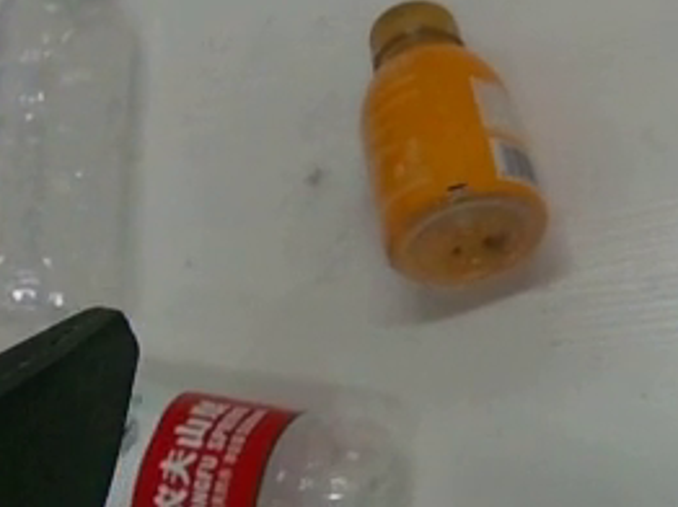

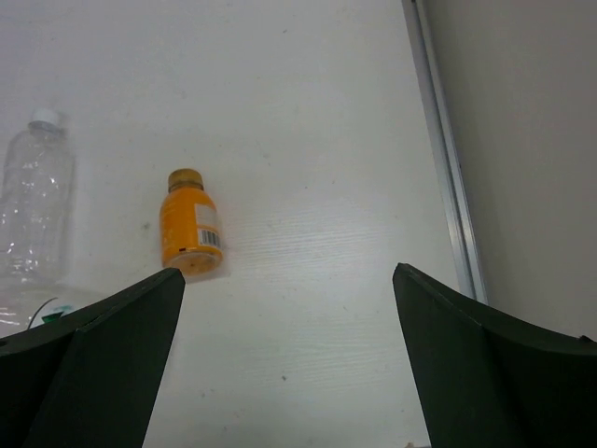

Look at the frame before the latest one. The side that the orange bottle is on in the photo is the right.
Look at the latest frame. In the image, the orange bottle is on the left.
